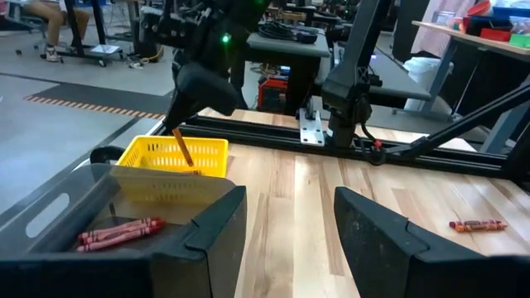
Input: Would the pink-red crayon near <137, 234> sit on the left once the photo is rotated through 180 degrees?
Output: No.
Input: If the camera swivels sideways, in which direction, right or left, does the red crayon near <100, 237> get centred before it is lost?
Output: Left.
